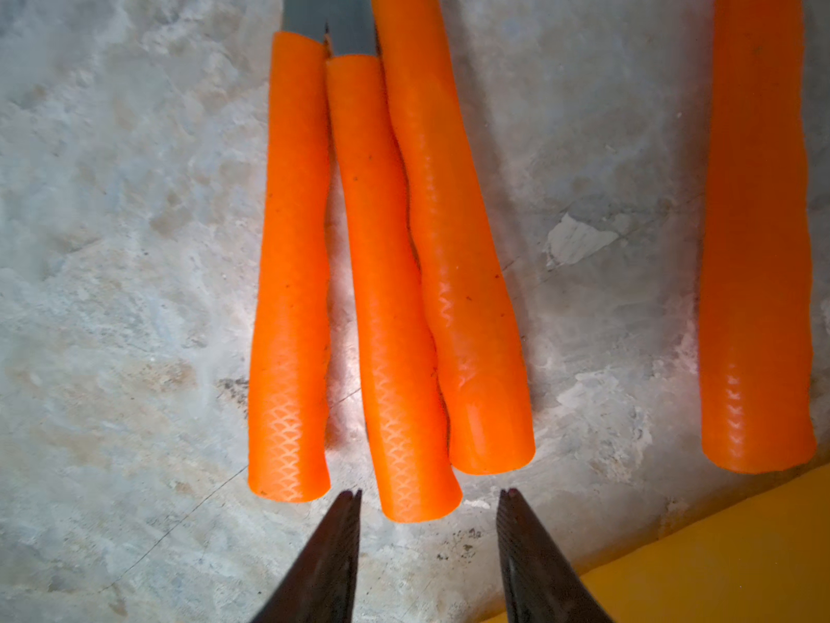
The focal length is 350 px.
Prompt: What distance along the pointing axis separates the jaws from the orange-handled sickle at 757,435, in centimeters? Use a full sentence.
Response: The fingertips would draw level with the orange-handled sickle at 757,435 after a forward move of 1.7 cm.

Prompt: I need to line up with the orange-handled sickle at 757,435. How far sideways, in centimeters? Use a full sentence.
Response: The side offset from the fingertips to the orange-handled sickle at 757,435 works out to 10.1 cm right.

